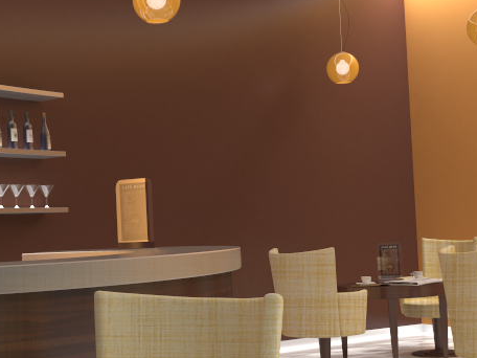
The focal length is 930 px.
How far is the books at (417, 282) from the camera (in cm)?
741.6
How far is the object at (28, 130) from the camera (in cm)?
689.7
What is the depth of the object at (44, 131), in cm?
703.9
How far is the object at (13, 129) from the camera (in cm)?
676.8
